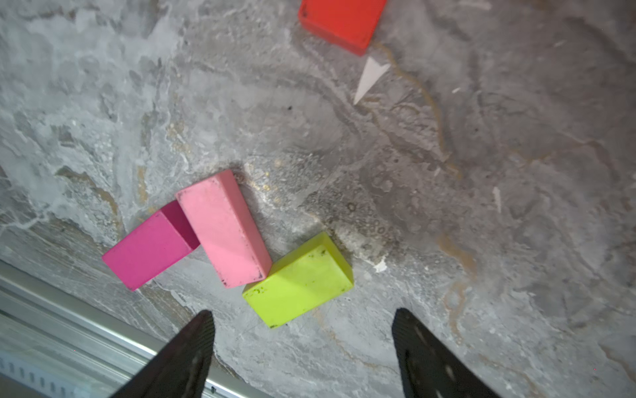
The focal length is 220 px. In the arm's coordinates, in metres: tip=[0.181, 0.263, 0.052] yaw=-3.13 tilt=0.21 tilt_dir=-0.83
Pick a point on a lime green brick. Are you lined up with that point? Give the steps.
Lime green brick: pixel (310, 277)
Spot straight below the gripper: (314, 279)
Error right in the picture ≈ -0.002 m
Error up in the picture ≈ 0.002 m
Picture right, in the arm's axes = (cos(yaw), sin(yaw)) = (cos(-3.13), sin(-3.13)) = (-1.000, -0.012)
Picture up, in the arm's axes = (-sin(yaw), cos(yaw)) = (0.012, -1.000)
Move = error right × picture right + error up × picture up = -0.002 × (-1.000, -0.012) + 0.002 × (0.012, -1.000) = (0.002, -0.002) m
New position = tip + move = (0.181, 0.263) + (0.002, -0.002) = (0.183, 0.261) m
Distance to move = √(0.002² + (-0.002)²) = 0.003 m
Lined up (within 0.02 m)? 0.003 < 0.02, so yes
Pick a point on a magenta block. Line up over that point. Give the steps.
Magenta block: pixel (162, 241)
Spot straight below the gripper: (314, 279)
Error right in the picture ≈ -0.088 m
Error up in the picture ≈ 0.016 m
Picture right, in the arm's axes = (cos(yaw), sin(yaw)) = (cos(-3.13), sin(-3.13)) = (-1.000, -0.012)
Picture up, in the arm's axes = (-sin(yaw), cos(yaw)) = (0.012, -1.000)
Move = error right × picture right + error up × picture up = -0.088 × (-1.000, -0.012) + 0.016 × (0.012, -1.000) = (0.088, -0.015) m
New position = tip + move = (0.181, 0.263) + (0.088, -0.015) = (0.269, 0.248) m
Distance to move = √(0.088² + (-0.015)²) = 0.089 m
Lined up before moving (within 0.02 m)? 0.089 ≥ 0.02, so no
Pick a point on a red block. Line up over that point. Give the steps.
Red block: pixel (343, 21)
Spot straight below the gripper: (314, 279)
Error right in the picture ≈ 0.010 m
Error up in the picture ≈ 0.111 m
Picture right, in the arm's axes = (cos(yaw), sin(yaw)) = (cos(-3.13), sin(-3.13)) = (-1.000, -0.012)
Picture up, in the arm's axes = (-sin(yaw), cos(yaw)) = (0.012, -1.000)
Move = error right × picture right + error up × picture up = 0.010 × (-1.000, -0.012) + 0.111 × (0.012, -1.000) = (-0.009, -0.111) m
New position = tip + move = (0.181, 0.263) + (-0.009, -0.111) = (0.172, 0.152) m
Distance to move = √((-0.009)² + (-0.111)²) = 0.111 m
Lined up before moving (within 0.02 m)? 0.111 ≥ 0.02, so no
